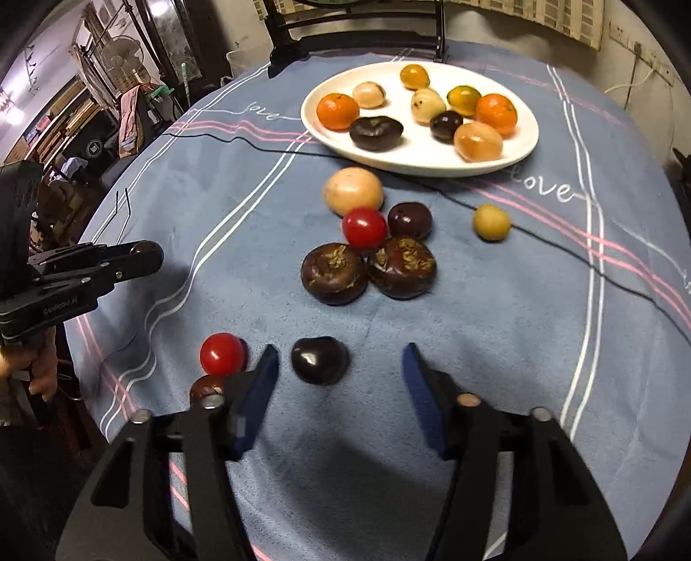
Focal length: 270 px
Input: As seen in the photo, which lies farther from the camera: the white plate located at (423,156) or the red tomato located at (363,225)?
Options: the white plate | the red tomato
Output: the white plate
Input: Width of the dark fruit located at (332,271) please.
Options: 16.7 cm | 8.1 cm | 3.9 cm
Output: 3.9 cm
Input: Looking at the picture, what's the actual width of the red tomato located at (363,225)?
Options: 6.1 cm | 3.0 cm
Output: 3.0 cm
